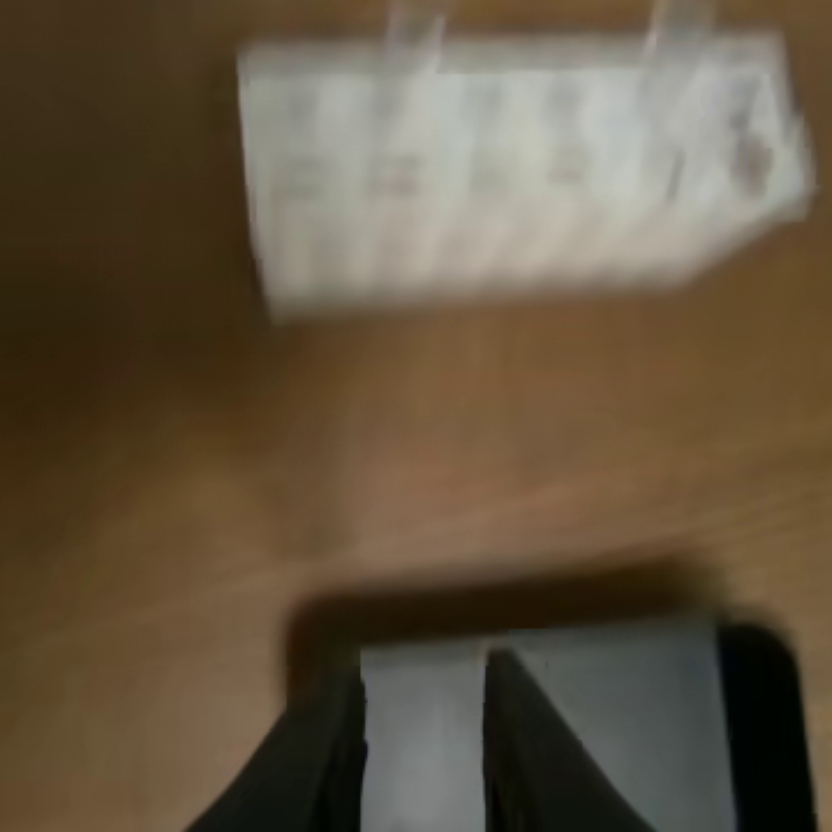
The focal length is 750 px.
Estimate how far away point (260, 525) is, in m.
0.295
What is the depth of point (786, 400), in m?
0.332
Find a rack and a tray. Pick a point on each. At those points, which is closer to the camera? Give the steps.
Rack: pixel (518, 172), depth: about 23.4 cm
Tray: pixel (622, 692), depth: about 30.4 cm
Comparison: 23.4 < 30.4
Answer: rack
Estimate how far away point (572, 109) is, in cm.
23.6
